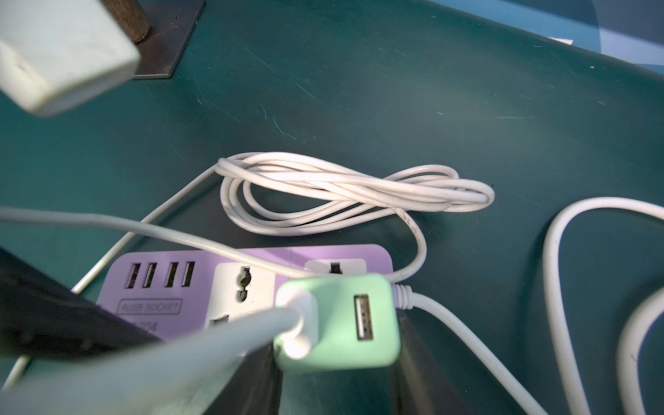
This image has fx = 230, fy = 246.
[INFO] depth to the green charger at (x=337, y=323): 0.08 metres
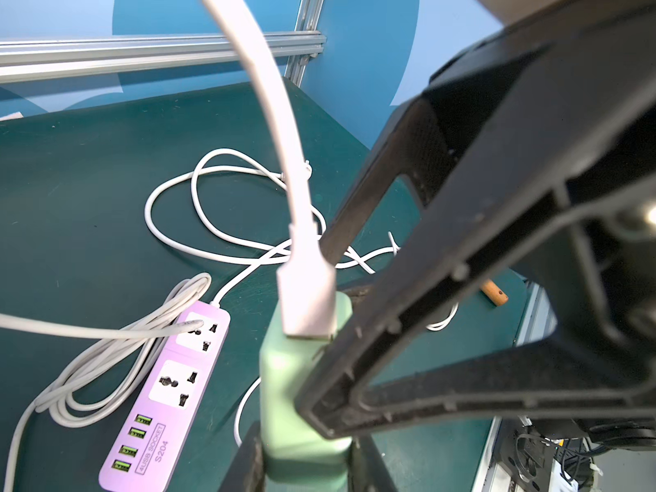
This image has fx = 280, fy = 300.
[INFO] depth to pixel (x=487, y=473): 0.33 metres
